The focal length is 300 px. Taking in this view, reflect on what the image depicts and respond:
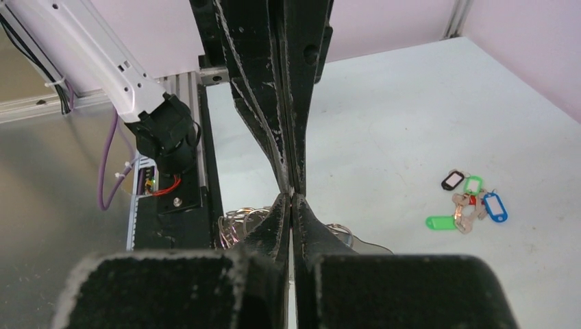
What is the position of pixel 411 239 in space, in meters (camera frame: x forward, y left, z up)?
(0.441, -0.178, -0.111)

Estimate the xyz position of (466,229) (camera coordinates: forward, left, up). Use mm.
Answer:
(444, -263, -97)

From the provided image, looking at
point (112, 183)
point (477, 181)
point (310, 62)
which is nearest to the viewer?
point (310, 62)

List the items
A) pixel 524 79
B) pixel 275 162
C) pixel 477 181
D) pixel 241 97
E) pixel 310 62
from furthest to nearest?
pixel 524 79
pixel 477 181
pixel 241 97
pixel 275 162
pixel 310 62

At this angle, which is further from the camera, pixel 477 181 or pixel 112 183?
pixel 112 183

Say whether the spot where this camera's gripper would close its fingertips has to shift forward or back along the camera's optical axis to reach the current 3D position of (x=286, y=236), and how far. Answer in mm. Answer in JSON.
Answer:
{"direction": "back", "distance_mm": 57}

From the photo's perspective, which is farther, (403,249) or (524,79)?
(524,79)

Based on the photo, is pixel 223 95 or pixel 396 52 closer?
pixel 223 95

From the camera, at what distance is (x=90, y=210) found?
50.1 centimetres

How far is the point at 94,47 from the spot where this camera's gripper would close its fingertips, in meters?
0.35

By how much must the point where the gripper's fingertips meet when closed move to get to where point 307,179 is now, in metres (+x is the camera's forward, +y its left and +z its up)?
(0.372, -0.027, -0.007)

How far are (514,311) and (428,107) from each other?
396 mm

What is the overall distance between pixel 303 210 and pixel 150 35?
703 millimetres

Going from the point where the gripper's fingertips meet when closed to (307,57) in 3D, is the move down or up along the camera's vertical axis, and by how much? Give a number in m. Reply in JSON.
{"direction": "up", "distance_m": 0.068}

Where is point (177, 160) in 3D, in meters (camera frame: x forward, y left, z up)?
(0.494, 0.193, 0.009)

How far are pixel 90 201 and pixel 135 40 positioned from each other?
37.3cm

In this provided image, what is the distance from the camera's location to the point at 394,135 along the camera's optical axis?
575mm

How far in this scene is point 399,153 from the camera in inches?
21.51

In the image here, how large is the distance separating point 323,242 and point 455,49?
33.41 inches

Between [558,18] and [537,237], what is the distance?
1.471ft

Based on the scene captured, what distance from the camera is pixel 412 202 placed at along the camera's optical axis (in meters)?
0.48

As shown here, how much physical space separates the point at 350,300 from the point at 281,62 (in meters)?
0.12

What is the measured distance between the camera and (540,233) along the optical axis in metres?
0.44

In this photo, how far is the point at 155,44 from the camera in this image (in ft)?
2.22

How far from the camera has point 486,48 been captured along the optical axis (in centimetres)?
74.6

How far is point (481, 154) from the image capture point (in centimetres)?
53.6

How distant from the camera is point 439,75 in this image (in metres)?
0.69
